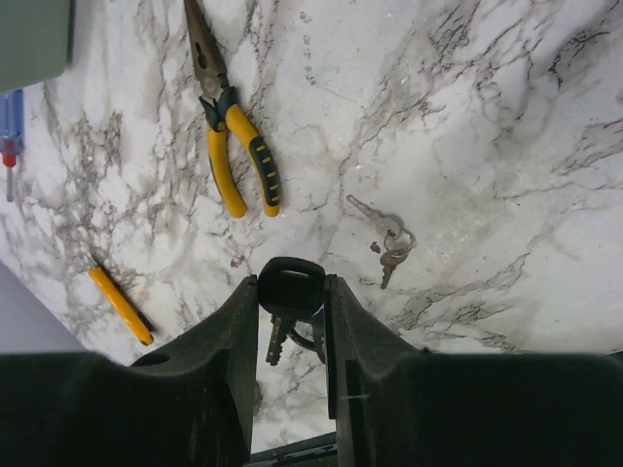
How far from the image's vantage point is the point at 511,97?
19.1 cm

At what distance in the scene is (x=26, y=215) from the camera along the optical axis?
55.1 cm

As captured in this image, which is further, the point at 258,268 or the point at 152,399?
the point at 258,268

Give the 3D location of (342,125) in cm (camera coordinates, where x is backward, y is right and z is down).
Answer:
(-24.4, 1.8, -7.1)

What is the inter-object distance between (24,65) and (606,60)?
389 mm

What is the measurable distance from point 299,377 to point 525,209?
0.947ft

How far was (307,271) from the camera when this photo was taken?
145 millimetres

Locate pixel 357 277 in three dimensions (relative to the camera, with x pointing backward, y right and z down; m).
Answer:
(-0.299, 0.034, 0.033)

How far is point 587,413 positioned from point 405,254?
9.37 inches

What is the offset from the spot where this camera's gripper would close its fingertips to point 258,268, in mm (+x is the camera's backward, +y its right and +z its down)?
(-203, -46, 10)

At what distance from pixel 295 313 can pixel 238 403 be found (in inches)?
2.59

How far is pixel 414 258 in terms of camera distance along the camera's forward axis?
265mm

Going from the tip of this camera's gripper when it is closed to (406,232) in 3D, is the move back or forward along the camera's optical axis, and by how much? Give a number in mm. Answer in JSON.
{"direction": "forward", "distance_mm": 109}

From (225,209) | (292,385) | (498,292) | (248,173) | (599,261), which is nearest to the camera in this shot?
(599,261)

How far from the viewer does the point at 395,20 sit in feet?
0.656

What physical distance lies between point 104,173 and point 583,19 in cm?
41.4

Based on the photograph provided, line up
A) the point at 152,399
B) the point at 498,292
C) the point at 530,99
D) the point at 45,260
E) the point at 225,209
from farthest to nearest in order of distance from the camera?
the point at 45,260, the point at 225,209, the point at 498,292, the point at 530,99, the point at 152,399

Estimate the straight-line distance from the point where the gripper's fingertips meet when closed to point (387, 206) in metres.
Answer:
0.127

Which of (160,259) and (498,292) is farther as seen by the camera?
(160,259)

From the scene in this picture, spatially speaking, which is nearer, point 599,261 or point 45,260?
point 599,261

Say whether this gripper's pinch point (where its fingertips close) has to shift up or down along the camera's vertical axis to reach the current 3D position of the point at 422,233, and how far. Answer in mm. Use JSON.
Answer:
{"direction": "up", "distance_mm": 22}

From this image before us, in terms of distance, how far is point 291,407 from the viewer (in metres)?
0.447

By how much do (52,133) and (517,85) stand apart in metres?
0.450

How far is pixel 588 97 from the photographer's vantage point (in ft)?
0.579

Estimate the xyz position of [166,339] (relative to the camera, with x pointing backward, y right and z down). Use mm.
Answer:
(-518, -201, 140)

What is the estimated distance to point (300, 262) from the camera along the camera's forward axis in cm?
14.7

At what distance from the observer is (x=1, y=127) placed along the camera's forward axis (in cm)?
42.5
